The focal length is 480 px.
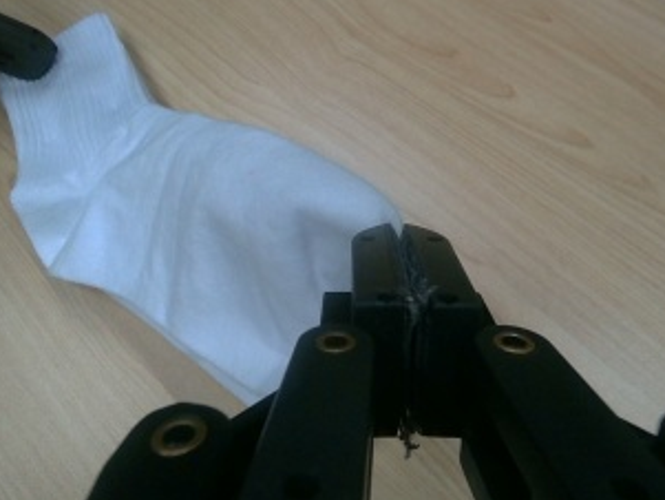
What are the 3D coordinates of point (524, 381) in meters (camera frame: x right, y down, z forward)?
(0.025, 0.017, 0.063)

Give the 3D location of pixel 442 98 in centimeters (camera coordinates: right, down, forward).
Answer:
(6.2, -8.5, 26.5)

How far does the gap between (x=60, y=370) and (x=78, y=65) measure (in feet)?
0.535

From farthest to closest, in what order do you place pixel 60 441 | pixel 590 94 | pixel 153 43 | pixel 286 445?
pixel 153 43, pixel 590 94, pixel 60 441, pixel 286 445

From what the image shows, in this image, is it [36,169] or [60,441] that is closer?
[60,441]

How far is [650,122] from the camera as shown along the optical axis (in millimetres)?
254

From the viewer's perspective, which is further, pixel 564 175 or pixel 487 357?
pixel 564 175

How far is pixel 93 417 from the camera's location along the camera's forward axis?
0.675ft

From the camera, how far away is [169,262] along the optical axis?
0.209 m

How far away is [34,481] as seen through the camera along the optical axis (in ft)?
0.646

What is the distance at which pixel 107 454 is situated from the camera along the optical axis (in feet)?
0.655

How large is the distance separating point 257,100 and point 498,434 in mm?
238

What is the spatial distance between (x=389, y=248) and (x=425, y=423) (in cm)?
3.5

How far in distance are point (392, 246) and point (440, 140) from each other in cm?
16.8

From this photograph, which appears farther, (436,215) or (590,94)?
(590,94)

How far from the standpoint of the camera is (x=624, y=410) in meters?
0.198

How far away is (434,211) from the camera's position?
0.781 ft

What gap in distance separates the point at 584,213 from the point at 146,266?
0.210 m

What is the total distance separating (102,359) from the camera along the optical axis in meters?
0.215

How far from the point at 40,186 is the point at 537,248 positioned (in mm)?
246

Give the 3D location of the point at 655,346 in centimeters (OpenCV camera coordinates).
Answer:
(14.4, 4.3, 20.8)

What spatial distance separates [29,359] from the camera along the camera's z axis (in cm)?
21.6

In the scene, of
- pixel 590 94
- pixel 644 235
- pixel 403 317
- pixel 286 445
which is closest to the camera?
pixel 286 445
